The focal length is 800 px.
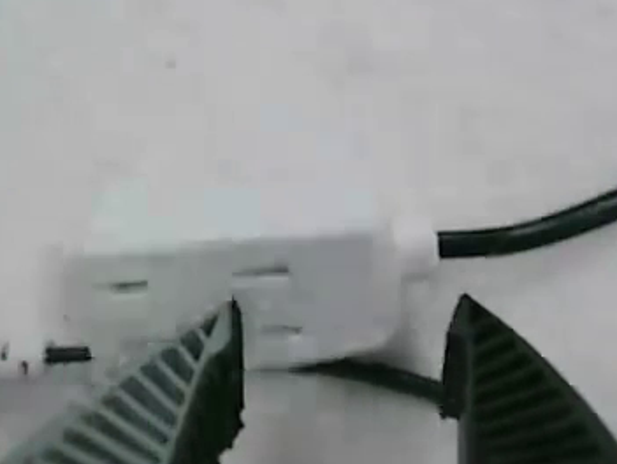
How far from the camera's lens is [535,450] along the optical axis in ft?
0.331

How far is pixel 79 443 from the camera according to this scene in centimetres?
9.3

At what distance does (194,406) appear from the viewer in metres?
0.103

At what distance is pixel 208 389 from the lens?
0.108 meters

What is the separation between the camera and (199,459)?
0.339 ft

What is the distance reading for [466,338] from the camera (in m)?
0.117

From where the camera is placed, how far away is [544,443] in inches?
4.00

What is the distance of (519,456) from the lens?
0.101 meters
